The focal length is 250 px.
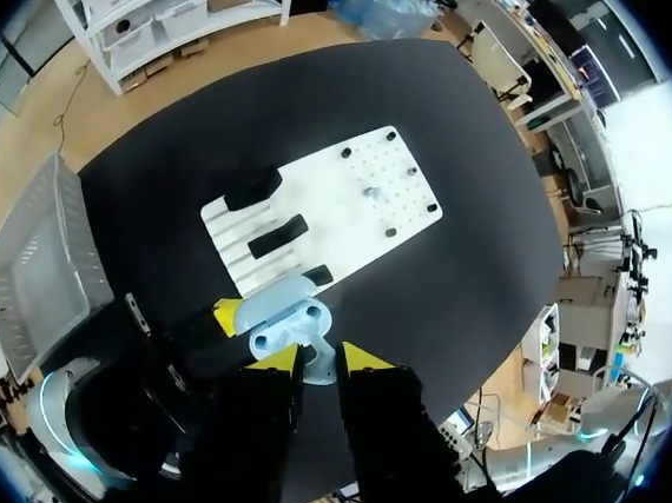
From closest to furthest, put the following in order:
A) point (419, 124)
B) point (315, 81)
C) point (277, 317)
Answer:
1. point (277, 317)
2. point (315, 81)
3. point (419, 124)

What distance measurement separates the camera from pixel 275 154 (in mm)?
297

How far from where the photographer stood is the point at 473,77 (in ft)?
1.385

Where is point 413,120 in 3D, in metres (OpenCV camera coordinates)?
(0.127, -0.215, 0.355)

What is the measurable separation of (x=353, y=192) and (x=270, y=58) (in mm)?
1332

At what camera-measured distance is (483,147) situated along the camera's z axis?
1.299 feet

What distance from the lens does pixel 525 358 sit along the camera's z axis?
1.306 m

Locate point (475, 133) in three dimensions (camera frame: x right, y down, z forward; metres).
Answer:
(0.274, -0.232, 0.394)

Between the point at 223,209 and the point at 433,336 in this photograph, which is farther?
the point at 433,336

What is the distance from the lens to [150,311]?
0.793 ft

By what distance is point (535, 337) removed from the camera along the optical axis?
1.146 m

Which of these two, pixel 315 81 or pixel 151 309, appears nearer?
pixel 151 309

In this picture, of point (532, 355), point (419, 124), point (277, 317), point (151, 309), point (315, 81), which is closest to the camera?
point (277, 317)

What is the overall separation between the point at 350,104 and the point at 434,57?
0.294 metres

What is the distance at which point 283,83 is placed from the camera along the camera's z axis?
1.006 feet

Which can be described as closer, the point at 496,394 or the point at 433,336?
the point at 433,336

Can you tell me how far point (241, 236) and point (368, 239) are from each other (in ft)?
0.509

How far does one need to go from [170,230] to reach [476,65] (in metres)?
1.739

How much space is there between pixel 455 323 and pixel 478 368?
118 mm

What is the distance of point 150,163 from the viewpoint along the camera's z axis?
0.829ft

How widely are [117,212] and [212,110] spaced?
195 mm

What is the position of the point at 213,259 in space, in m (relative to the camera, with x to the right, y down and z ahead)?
(-0.144, 0.009, 0.270)

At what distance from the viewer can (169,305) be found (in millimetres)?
250
